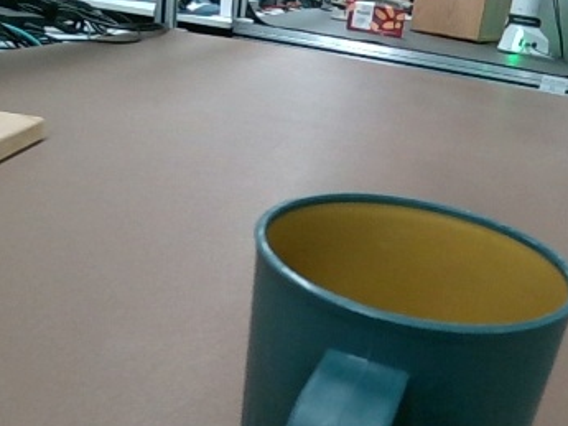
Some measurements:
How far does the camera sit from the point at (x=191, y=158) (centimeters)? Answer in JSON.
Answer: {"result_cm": 55.6}
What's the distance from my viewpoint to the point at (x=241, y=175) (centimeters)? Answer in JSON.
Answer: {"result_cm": 52.8}
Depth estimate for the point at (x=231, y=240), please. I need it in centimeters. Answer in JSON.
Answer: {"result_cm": 39.6}
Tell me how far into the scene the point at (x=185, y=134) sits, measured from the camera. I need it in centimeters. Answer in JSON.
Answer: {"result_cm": 63.4}
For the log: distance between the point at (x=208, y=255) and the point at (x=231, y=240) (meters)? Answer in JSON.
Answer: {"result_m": 0.029}
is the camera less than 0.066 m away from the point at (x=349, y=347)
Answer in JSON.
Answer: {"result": false}
